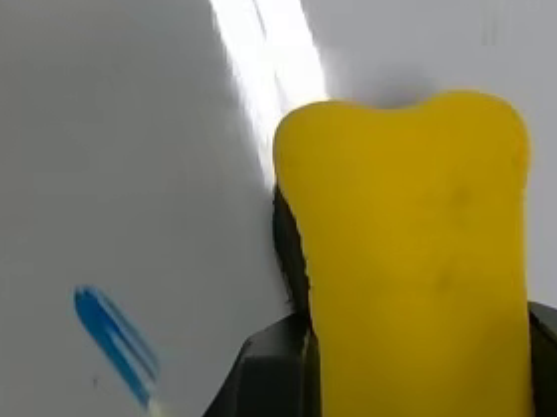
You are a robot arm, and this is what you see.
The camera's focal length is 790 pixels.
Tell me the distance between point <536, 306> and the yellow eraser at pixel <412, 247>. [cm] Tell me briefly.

I get 1.9 centimeters.

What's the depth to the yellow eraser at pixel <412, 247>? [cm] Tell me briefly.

Approximately 8.8 centimeters.

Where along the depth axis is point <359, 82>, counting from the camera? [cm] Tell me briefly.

It's about 11.5 centimeters away.

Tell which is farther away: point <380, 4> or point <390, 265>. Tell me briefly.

Point <380, 4> lies farther out.

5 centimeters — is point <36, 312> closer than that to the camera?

no

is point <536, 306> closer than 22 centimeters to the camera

yes

